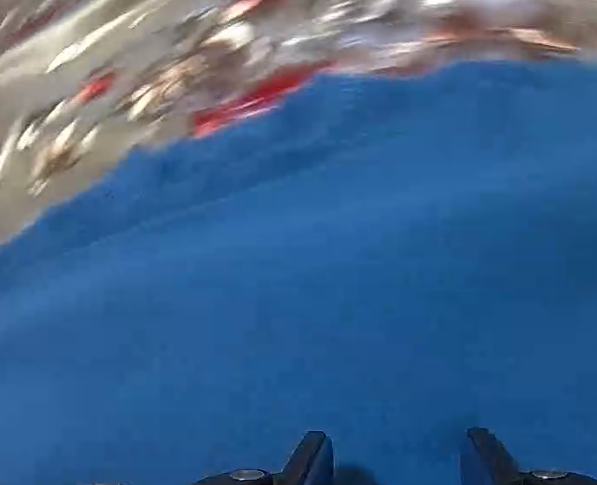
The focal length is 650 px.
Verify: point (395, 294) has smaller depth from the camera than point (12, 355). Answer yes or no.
yes
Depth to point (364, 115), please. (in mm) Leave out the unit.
279
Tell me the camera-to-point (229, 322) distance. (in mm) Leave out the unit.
218
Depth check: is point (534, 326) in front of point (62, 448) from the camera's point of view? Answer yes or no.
yes
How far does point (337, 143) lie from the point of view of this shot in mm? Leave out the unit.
275
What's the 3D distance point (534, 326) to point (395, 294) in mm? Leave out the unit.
44
